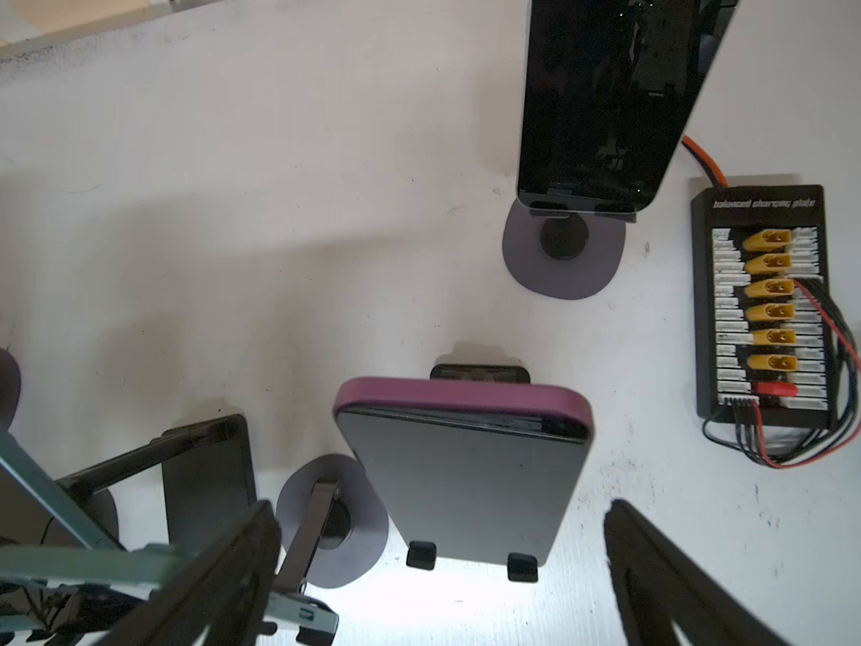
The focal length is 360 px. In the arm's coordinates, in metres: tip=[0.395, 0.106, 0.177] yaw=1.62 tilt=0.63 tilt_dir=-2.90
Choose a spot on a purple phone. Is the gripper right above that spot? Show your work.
Purple phone: pixel (470, 454)
Spot straight below the gripper: (449, 486)
Gap right in the image ≈ 0.008 m
Gap up in the image ≈ 0.013 m
Image right, in the arm's axes = (cos(yaw), sin(yaw)) = (cos(1.62), sin(1.62)) = (-0.049, 0.999)
Image up, in the arm's axes = (-sin(yaw), cos(yaw)) = (-0.999, -0.049)
Move = gap right * image right + gap up * image up = 0.008 * (-0.049, 0.999) + 0.013 * (-0.999, -0.049) = (-0.013, 0.007) m
New position = tip + move = (0.395, 0.106) + (-0.013, 0.007) = (0.382, 0.113) m
Length of the move = sqrt((-0.013)^2 + 0.007^2) = 0.015 m
Lined up (within 0.02 m)? 0.015 < 0.02, so yes
